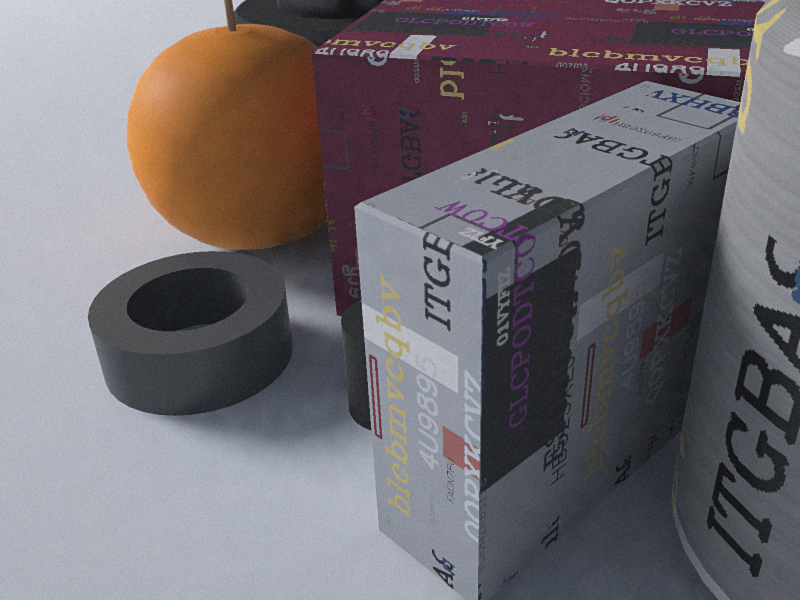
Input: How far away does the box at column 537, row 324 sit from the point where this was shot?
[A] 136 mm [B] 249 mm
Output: A
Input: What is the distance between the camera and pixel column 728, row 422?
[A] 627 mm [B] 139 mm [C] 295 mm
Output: B
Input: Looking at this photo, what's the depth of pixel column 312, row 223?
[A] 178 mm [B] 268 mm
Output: B
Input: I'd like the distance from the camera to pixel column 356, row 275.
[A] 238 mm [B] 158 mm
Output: A
